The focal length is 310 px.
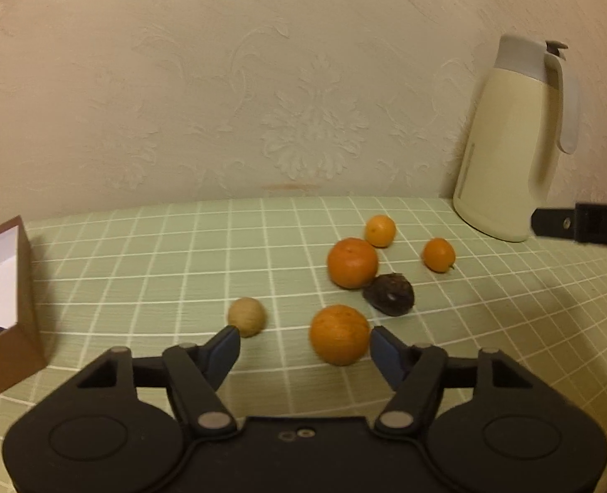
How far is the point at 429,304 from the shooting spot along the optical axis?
0.247 m

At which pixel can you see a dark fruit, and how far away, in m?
(389,295), 0.225 m

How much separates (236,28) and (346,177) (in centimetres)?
24.6

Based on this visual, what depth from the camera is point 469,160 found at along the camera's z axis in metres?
0.352

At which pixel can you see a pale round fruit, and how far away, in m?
(247, 317), 0.199 m

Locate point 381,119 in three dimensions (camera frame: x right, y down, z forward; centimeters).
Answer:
(10.2, -16.9, 37.8)

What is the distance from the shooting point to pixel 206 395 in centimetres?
6.9

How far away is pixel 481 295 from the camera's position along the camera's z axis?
25.8cm

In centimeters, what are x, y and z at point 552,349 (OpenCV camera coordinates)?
(22.4, 9.0, 19.9)

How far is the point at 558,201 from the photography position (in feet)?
1.697

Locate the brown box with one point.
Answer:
[7,309]

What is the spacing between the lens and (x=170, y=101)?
31.7 cm

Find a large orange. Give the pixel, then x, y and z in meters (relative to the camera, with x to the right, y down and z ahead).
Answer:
(339,334), at (0.022, 0.052, 0.178)

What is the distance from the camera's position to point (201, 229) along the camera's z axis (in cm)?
31.7

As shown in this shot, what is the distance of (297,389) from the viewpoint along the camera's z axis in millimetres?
177

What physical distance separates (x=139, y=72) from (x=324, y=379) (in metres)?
0.372

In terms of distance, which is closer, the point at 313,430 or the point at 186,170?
the point at 313,430

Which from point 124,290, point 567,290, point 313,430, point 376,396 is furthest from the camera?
point 567,290

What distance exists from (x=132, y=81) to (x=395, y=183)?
0.384 meters

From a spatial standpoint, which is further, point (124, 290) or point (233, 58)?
point (233, 58)

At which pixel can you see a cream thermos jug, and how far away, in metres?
(516, 142), 0.282 metres

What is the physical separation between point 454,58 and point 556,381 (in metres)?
0.409
